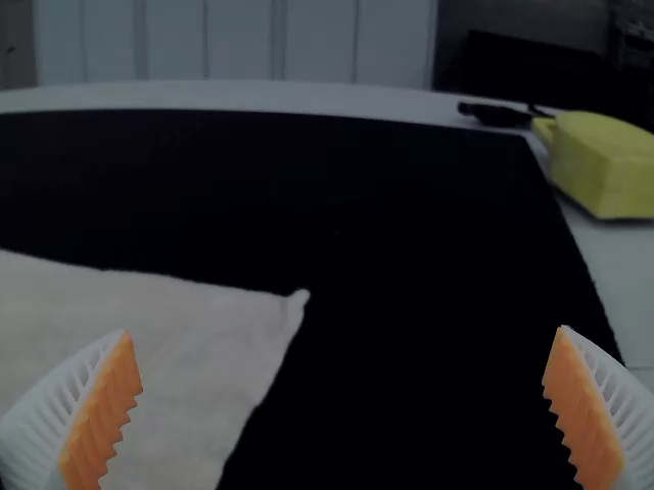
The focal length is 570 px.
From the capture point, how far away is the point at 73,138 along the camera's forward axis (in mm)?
753

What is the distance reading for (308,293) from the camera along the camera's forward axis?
1.468 feet

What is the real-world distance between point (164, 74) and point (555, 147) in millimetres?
3293

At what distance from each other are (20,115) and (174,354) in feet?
2.52

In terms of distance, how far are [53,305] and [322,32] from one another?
3105 millimetres

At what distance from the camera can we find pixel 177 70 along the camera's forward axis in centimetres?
341.0

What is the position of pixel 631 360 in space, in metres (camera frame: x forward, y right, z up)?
(0.405, 0.249, -0.089)

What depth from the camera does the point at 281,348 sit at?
0.39m

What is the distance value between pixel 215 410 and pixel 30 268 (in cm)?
25.2

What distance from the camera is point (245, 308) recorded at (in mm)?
427

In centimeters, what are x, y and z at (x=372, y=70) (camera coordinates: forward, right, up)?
(328.1, 23.1, 112.4)

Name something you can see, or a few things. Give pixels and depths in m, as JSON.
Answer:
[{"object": "towel", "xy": [195, 336], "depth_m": 0.394}]

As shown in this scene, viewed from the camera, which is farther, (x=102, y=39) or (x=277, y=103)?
(x=102, y=39)

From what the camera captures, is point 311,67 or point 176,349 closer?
point 176,349

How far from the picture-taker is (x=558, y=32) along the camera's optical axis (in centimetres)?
328.9

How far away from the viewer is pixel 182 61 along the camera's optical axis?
11.066 ft

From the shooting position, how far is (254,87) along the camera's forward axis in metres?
1.03

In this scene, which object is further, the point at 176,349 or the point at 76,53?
the point at 76,53
